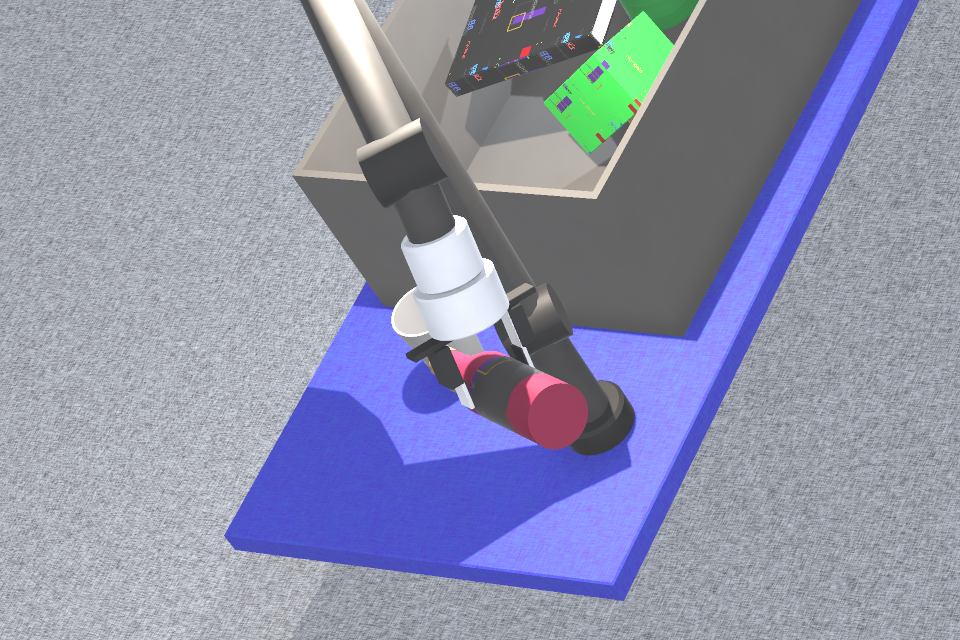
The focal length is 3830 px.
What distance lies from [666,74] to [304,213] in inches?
80.75

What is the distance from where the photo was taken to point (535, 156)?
4266 millimetres

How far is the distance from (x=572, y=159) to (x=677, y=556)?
1.00m

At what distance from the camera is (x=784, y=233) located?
13.157ft

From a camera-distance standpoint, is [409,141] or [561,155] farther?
[561,155]

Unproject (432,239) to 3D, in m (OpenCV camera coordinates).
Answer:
(-0.042, -0.071, 3.398)

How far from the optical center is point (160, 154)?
20.250 ft

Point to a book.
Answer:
(525, 38)

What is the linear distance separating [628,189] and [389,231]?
32.1 centimetres

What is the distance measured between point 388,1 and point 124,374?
78.3 cm

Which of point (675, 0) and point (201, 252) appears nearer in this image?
point (675, 0)

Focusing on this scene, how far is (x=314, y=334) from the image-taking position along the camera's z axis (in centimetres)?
571.4

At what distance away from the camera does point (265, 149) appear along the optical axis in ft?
19.88

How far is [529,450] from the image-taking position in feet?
13.02

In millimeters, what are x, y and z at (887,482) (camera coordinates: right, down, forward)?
(533, 212, 5010)

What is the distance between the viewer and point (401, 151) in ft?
11.04

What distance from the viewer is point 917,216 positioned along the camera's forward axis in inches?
208.96
